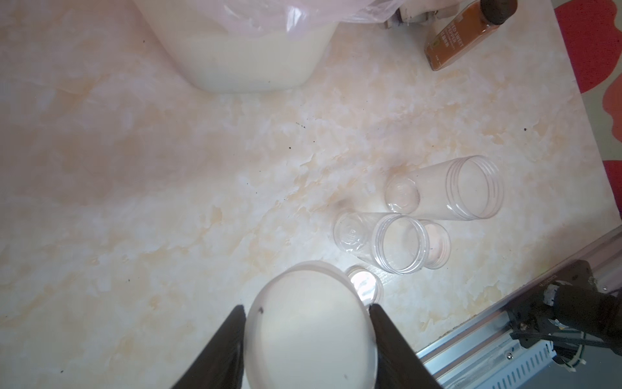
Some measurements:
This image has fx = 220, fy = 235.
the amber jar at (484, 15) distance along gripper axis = 28 centimetres
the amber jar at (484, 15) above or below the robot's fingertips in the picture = above
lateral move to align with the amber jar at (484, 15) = 23 centimetres to the right
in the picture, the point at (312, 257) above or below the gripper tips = above
